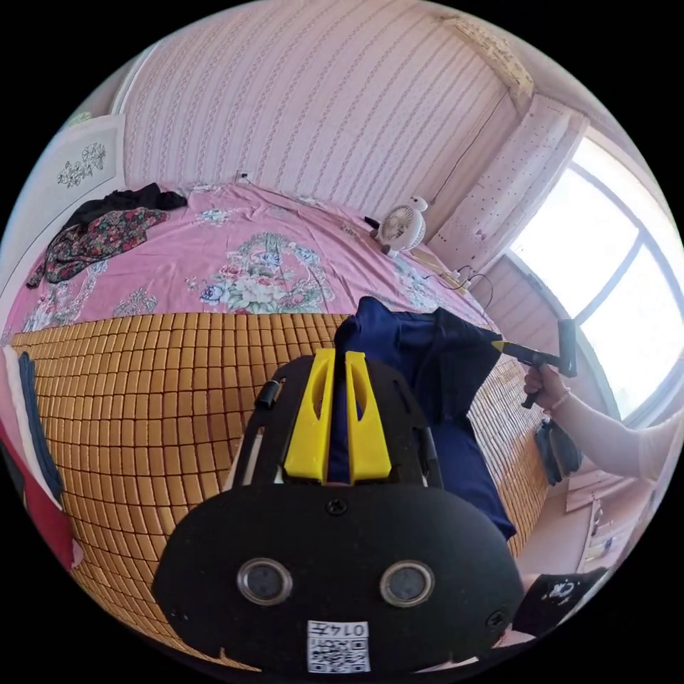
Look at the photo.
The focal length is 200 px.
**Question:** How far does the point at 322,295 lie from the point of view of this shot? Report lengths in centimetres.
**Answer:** 65.0 centimeters

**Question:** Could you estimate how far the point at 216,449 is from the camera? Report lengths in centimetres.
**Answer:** 28.2 centimeters

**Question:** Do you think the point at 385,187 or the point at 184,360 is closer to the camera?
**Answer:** the point at 184,360

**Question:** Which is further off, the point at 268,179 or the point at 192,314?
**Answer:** the point at 268,179

